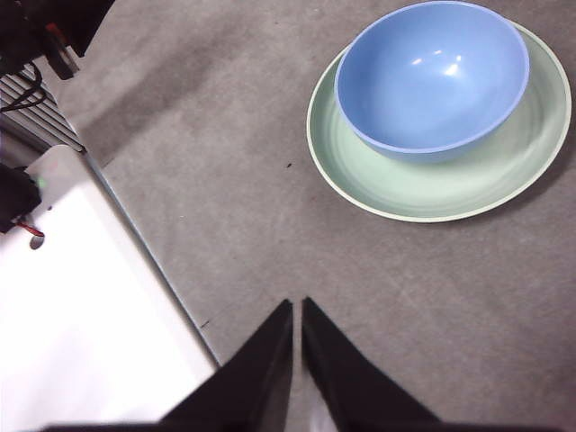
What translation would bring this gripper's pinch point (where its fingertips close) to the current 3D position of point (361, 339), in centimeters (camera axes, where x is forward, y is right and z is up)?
(17.7, 4.8, -6.3)

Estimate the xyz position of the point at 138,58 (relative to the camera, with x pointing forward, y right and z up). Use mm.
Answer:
(494, -190, 189)

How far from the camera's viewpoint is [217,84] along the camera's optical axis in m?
0.441

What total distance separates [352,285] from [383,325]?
38 millimetres

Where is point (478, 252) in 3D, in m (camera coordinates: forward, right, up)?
(0.298, 0.134, -0.028)

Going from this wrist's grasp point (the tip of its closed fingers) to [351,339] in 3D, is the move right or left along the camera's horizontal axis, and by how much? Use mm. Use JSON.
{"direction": "right", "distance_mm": 41}

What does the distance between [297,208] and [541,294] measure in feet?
0.633

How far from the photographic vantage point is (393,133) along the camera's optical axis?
34.6 centimetres

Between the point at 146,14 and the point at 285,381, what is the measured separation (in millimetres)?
548

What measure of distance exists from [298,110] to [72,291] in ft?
0.915

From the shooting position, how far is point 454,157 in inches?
11.50

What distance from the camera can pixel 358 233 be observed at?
333mm

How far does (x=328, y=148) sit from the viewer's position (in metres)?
0.367

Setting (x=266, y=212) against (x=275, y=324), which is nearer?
(x=275, y=324)

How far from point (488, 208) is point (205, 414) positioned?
27.3cm

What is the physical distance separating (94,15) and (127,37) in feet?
0.572

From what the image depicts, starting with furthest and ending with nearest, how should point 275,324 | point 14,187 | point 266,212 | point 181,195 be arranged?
1. point 14,187
2. point 181,195
3. point 266,212
4. point 275,324

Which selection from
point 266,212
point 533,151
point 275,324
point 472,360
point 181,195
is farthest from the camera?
point 181,195

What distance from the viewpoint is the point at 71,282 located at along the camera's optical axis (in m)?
0.396

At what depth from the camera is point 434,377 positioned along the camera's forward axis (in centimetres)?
27.7

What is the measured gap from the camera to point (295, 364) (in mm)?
307

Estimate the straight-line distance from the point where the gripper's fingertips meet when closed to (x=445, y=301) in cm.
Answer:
20.3

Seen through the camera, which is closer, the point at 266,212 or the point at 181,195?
the point at 266,212

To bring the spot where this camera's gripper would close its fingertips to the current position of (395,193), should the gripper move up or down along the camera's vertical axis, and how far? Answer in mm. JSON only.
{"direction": "up", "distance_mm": 47}

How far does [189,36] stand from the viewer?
1.585 feet

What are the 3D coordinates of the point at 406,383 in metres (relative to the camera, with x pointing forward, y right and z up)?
(0.281, 0.076, -0.117)

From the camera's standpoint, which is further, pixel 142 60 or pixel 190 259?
pixel 142 60
